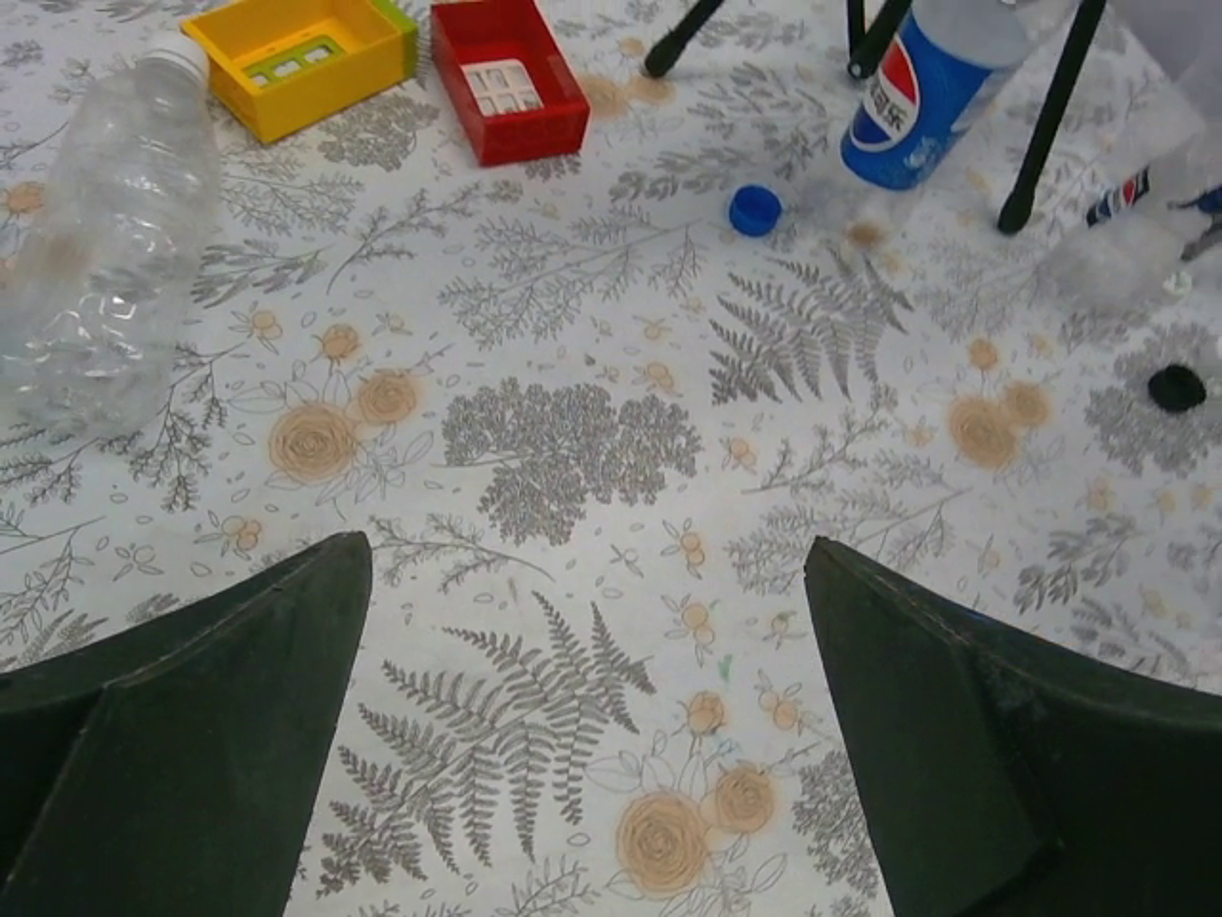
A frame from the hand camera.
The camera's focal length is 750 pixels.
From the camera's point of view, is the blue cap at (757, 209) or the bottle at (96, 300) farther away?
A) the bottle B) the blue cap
B

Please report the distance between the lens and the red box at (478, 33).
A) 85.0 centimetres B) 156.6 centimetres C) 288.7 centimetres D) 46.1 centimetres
D

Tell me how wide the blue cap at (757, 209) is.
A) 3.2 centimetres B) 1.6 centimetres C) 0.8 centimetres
A

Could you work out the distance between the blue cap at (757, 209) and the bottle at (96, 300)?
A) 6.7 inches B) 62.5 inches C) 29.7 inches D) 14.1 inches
D

